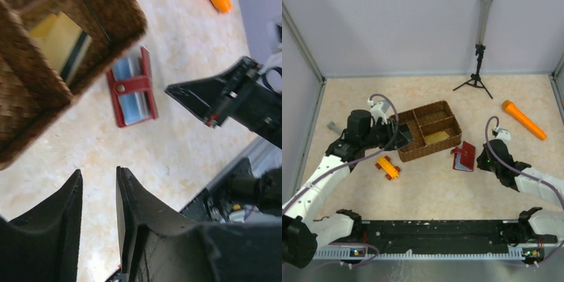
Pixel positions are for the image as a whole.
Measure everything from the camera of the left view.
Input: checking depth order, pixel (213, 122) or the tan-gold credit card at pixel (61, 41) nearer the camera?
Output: the tan-gold credit card at pixel (61, 41)
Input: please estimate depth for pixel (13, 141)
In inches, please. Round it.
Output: about 11 inches
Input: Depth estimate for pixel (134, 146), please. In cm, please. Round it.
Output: about 42 centimeters
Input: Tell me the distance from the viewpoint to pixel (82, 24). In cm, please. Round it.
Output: about 35 centimeters
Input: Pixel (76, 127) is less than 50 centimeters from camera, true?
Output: yes
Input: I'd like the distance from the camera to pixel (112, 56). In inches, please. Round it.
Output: about 13 inches
